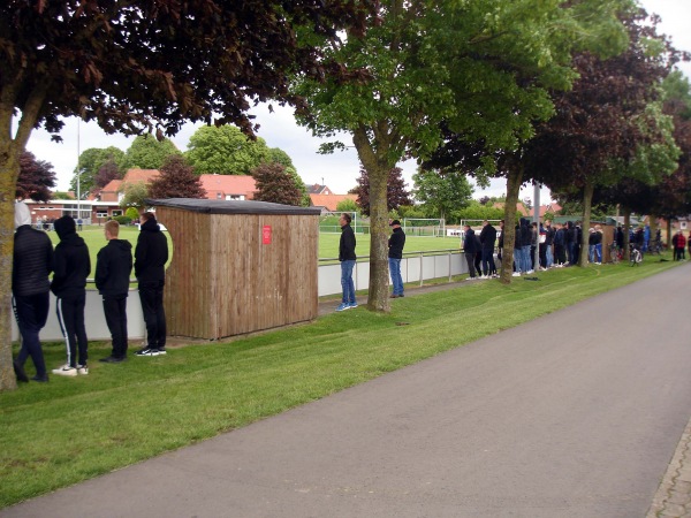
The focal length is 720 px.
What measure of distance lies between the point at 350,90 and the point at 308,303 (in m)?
3.91

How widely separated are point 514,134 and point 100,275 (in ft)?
37.9

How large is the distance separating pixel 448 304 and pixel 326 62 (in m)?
8.81

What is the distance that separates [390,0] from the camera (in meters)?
13.3

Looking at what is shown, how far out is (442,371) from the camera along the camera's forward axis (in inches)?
335

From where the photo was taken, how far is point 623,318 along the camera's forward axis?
527 inches

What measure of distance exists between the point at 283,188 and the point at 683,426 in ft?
238

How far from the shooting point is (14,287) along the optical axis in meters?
8.28

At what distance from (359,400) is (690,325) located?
8.08 meters

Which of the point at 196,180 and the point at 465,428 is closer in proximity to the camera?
the point at 465,428

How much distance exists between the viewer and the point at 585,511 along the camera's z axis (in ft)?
14.5

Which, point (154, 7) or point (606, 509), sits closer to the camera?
point (606, 509)

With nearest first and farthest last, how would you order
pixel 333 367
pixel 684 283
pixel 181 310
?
pixel 333 367, pixel 181 310, pixel 684 283

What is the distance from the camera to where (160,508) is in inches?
173

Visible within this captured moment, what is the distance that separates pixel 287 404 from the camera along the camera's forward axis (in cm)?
679

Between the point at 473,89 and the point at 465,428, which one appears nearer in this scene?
the point at 465,428

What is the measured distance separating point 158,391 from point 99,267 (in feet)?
8.94

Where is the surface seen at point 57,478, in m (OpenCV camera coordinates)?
(-1.93, 1.47, 4.81)

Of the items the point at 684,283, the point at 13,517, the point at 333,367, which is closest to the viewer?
the point at 13,517

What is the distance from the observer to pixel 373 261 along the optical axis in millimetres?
15062

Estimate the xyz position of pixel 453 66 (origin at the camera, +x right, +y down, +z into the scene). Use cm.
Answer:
(213, -381, 1416)

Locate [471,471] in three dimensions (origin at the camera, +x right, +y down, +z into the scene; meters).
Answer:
(0.90, 1.51, 5.11)

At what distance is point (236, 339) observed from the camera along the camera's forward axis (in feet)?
37.7
